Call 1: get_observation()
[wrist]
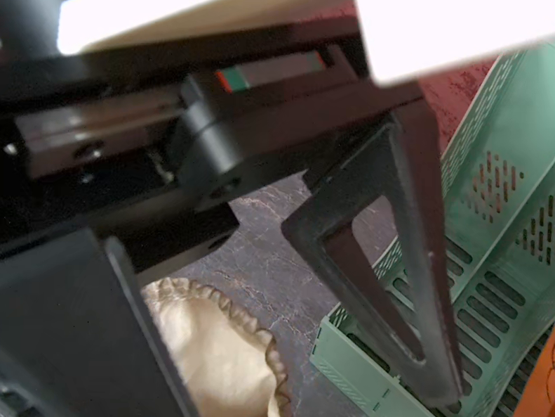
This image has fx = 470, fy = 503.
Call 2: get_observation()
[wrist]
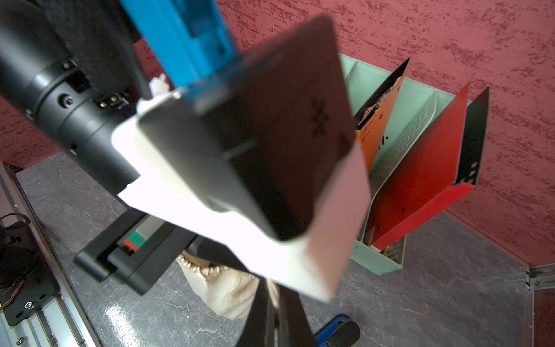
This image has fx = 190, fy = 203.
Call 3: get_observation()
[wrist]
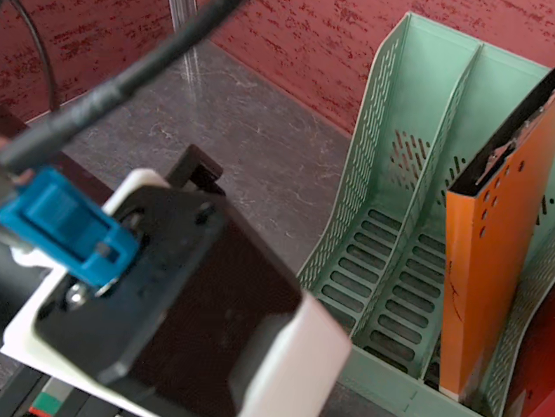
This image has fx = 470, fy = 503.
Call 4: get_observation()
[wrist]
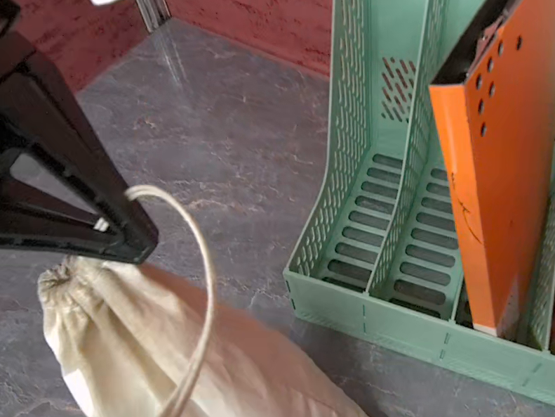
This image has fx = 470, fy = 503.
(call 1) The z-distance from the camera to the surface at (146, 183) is 10.7 cm.
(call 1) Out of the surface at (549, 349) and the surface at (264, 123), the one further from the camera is the surface at (549, 349).
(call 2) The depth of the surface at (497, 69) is 35.1 cm.
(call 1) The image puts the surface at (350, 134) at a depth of 12.4 cm.
